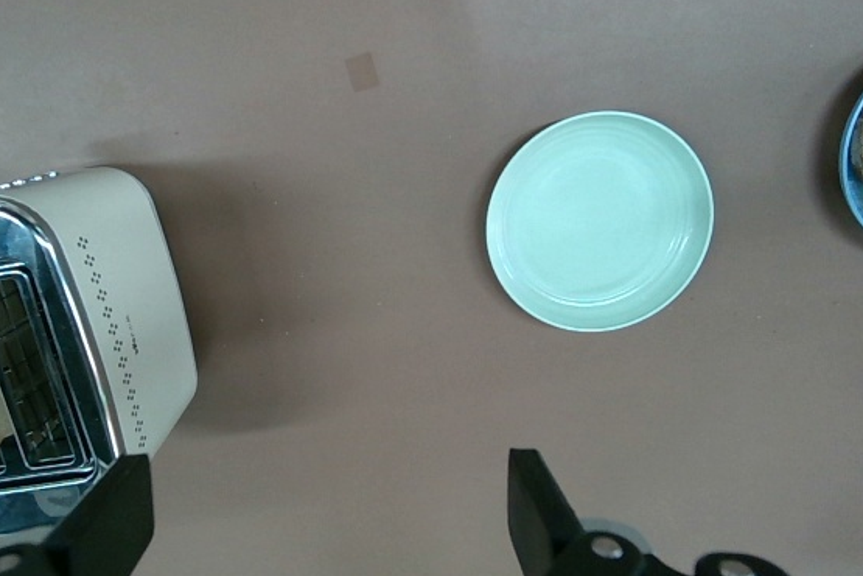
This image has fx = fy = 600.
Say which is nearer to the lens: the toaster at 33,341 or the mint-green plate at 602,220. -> the toaster
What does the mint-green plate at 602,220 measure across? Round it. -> 20 cm
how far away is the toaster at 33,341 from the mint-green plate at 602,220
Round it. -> 47 cm
